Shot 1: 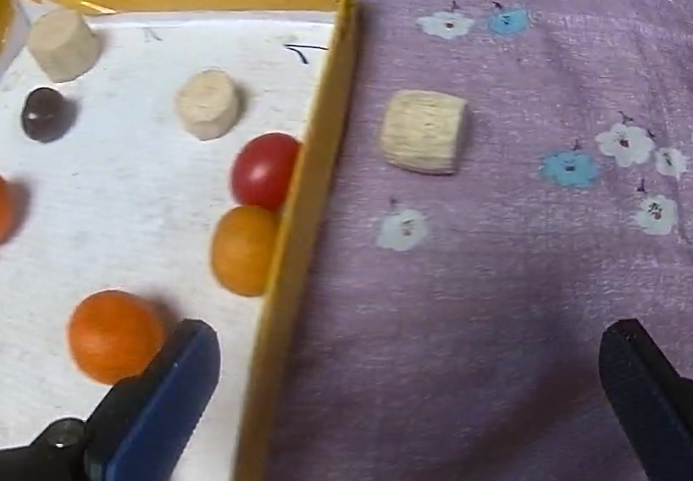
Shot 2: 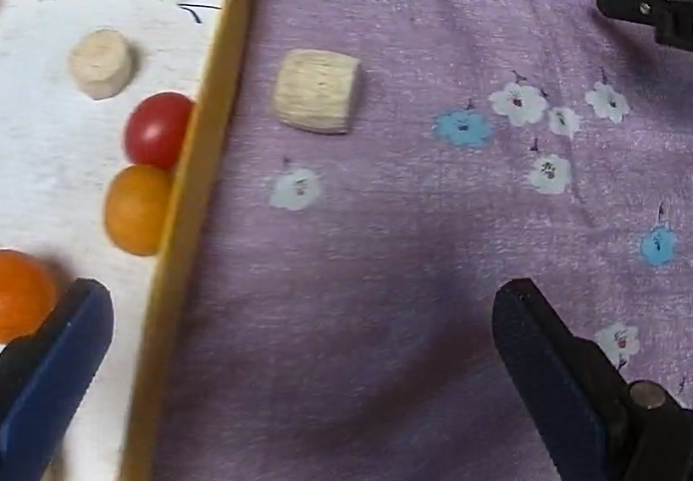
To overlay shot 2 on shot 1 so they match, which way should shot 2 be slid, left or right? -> right
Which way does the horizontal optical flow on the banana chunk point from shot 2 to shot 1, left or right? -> right
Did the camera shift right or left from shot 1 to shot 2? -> right
